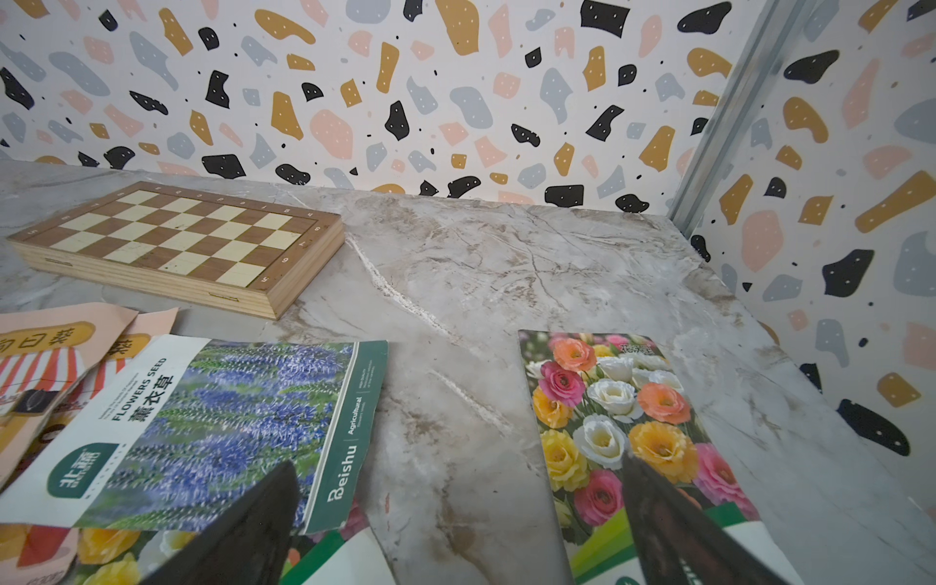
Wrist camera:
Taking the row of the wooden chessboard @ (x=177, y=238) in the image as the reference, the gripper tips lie below it.
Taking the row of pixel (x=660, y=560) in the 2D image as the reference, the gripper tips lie above it.
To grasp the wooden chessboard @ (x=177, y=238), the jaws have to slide left.
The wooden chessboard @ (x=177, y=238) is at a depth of 29 cm.
